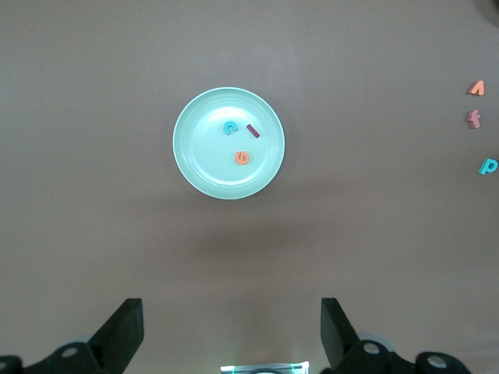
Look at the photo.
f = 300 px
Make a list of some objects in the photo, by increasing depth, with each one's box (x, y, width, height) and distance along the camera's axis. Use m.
1. blue letter: [224, 121, 15, 14]; 0.539 m
2. turquoise plate: [172, 87, 113, 112]; 0.549 m

